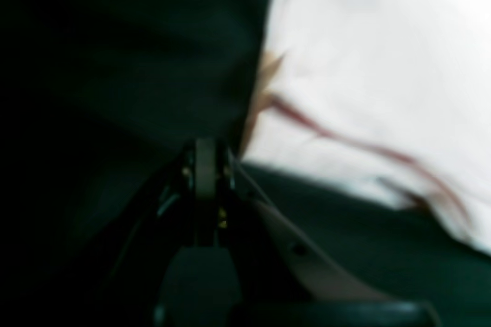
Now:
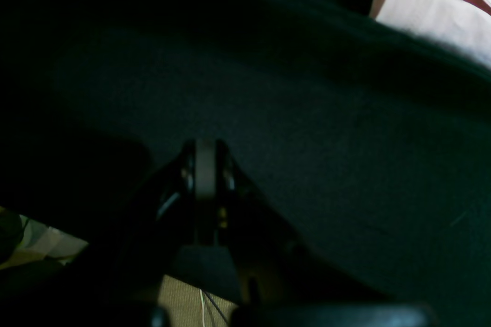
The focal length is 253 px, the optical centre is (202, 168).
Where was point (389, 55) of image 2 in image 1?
[267, 179]
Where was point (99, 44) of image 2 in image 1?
[17, 158]
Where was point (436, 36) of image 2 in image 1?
[298, 166]
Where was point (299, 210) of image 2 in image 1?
[203, 309]
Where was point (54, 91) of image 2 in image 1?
out of view
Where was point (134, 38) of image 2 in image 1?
[54, 155]
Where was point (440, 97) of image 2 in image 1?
[304, 211]
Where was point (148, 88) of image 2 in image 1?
[66, 201]
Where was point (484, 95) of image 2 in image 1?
[332, 209]
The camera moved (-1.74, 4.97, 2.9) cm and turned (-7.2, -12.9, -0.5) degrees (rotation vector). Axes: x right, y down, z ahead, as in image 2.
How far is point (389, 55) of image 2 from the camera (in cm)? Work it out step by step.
Same point in image 1: (267, 179)
Lens distortion: small
Corrected for the turn = (267, 179) rotated by (7.2, 12.9, 0.5) degrees = (333, 147)
Parallax in y = 147 − 55 = 92 px
Pixels from centre = 147 − 168 = -21 px
Depth = (focal length × move down − pixels from centre × move ahead) / parallax = (253 × 4.97 − (-21) × 2.9) / 92 = (1257.41 − (-60.9)) / 92 = 1318.31 / 92 = 14.3 cm
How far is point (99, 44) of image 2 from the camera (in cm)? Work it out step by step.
Same point in image 1: (17, 158)
Lens distortion: small
Corrected for the turn = (17, 158) rotated by (7.2, 12.9, 0.5) degrees = (92, 128)
Parallax in y = 128 − 44 = 84 px
Pixels from centre = 128 − 168 = -40 px
Depth = (focal length × move down − pixels from centre × move ahead) / parallax = (253 × 4.97 − (-40) × 2.9) / 84 = (1257.41 − (-116)) / 84 = 1373.41 / 84 = 16.4 cm
